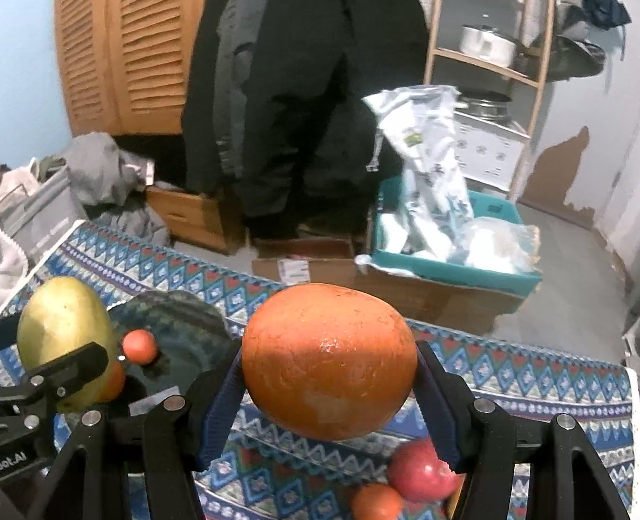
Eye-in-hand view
Between the patterned cloth at [293, 491] and pixel [137, 366], how far is it? Reply in plain English. Write "none" for anything that's not in the picture. Answer: From pixel [137, 366] to the patterned cloth at [293, 491] it is 0.25 m.
what is distance of the plate to the camera
Reply in plain English. Write "none" for anything that's not in the picture. Answer: The distance between the lens and the plate is 0.37 m.
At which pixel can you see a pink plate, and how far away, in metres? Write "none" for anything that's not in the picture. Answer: none
Give a pixel on a small orange fruit, and its distance along the optical axis in metres. Write "none" for anything that's not in the picture. Answer: [140, 347], 0.31 m
